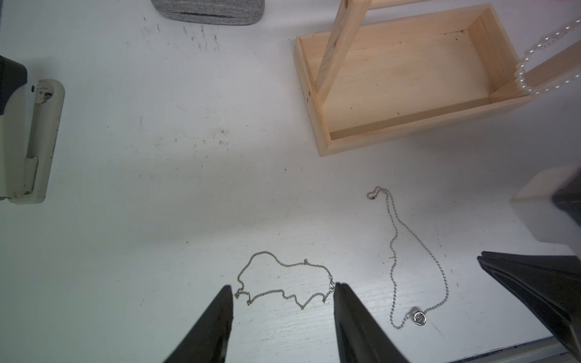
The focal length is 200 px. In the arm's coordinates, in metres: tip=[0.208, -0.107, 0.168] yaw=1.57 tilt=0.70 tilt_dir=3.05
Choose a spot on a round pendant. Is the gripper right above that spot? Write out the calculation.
Round pendant: pixel (418, 316)
Spot straight below the gripper: (277, 254)
Gap right in the image ≈ 0.171 m
Gap up in the image ≈ -0.068 m
Image right, in the arm's axes = (cos(yaw), sin(yaw)) = (cos(1.57), sin(1.57)) = (0.001, 1.000)
Image up, in the arm's axes = (-sin(yaw), cos(yaw)) = (-1.000, 0.001)
Move = gap right × image right + gap up × image up = 0.171 × (0.001, 1.000) + (-0.068) × (-1.000, 0.001) = (0.068, 0.171) m
Goal = tip + move = (0.208, -0.107) + (0.068, 0.171) = (0.276, 0.064) m
Distance to move = √(0.068² + 0.171²) = 0.184 m
Lined up (within 0.02 m)? 0.184 ≥ 0.02, so no
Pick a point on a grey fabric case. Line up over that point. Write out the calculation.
Grey fabric case: pixel (208, 11)
Spot straight below the gripper: (277, 254)
Gap right in the image ≈ -0.100 m
Gap up in the image ≈ 0.309 m
Image right, in the arm's axes = (cos(yaw), sin(yaw)) = (cos(1.57), sin(1.57)) = (0.001, 1.000)
Image up, in the arm's axes = (-sin(yaw), cos(yaw)) = (-1.000, 0.001)
Move = gap right × image right + gap up × image up = -0.100 × (0.001, 1.000) + 0.309 × (-1.000, 0.001) = (-0.309, -0.100) m
Goal = tip + move = (0.208, -0.107) + (-0.309, -0.100) = (-0.101, -0.207) m
Distance to move = √((-0.309)² + (-0.100)²) = 0.325 m
Lined up to begin with (within 0.02 m)? 0.325 ≥ 0.02, so no
